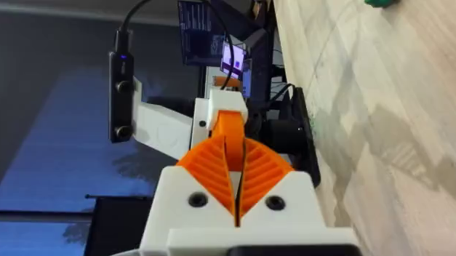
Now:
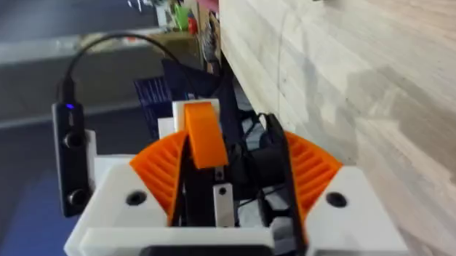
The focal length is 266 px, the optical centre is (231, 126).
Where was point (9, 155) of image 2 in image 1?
[49, 41]
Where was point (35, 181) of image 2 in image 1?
[68, 73]
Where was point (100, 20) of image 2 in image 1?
out of view
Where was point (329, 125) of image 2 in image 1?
[345, 125]
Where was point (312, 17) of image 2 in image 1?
[367, 22]
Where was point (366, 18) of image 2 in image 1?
[410, 51]
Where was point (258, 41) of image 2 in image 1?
[311, 14]
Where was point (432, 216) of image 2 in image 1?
[392, 228]
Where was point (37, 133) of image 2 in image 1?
[75, 27]
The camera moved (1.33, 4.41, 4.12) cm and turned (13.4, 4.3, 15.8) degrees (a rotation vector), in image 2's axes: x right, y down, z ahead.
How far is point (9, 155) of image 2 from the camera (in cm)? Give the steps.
In image 1: (49, 41)
Lens distortion: small
Corrected for the turn = (49, 41) rotated by (-13.4, -4.3, -15.8) degrees = (15, 159)
Disparity in x = 15 - 9 = 6 px, too small to triangulate
Estimated depth ≈ 252.6 cm
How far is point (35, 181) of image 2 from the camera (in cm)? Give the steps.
In image 1: (68, 73)
Lens distortion: small
Corrected for the turn = (68, 73) rotated by (-13.4, -4.3, -15.8) degrees = (39, 185)
Disparity in x = 39 - 35 = 4 px, too small to triangulate
Estimated depth ≈ 238.2 cm
